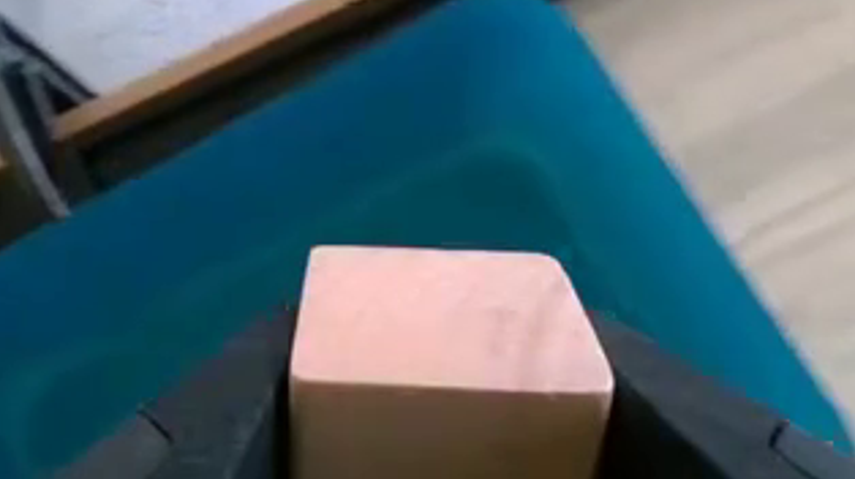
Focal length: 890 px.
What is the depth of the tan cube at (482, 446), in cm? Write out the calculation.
Actual size: about 2.8 cm
Edge pixels: (289, 439), (599, 451)
Size in the image = sqrt((599 - 289)^2 + (451 - 439)^2) = 310 px
Distance = focal length * actual size / size in the image = 890 * 2.8 / 310 = 8.0 cm
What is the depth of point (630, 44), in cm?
24.8
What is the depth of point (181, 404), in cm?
7.8
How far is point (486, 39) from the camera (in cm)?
20.1
